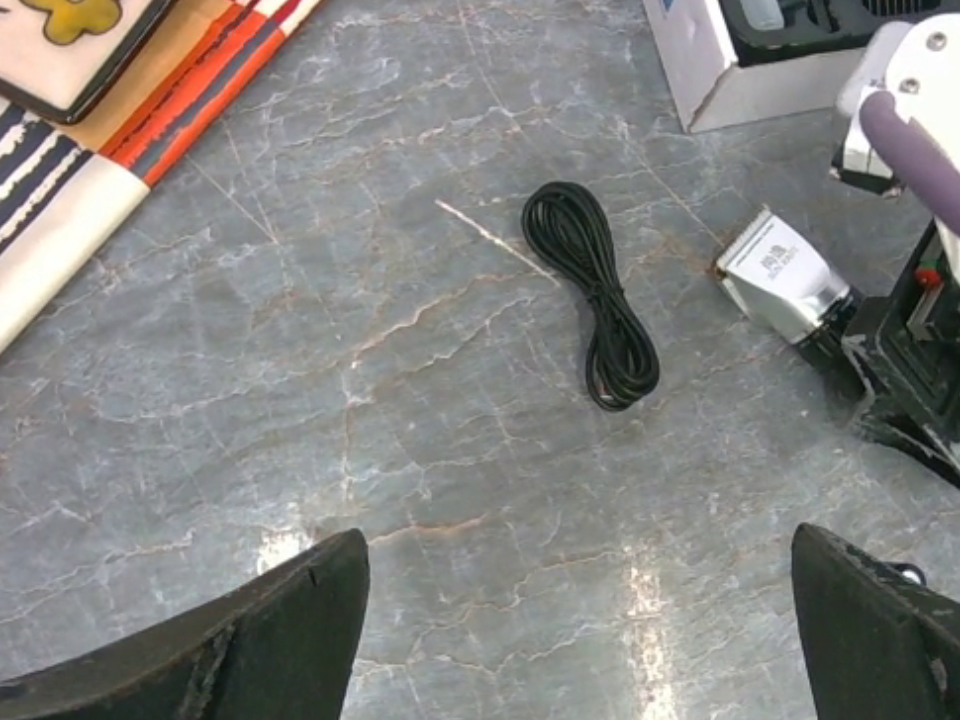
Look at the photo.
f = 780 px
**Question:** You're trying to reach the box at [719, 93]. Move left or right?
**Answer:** right

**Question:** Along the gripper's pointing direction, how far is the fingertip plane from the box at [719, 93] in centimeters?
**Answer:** roughly 27.6 centimeters

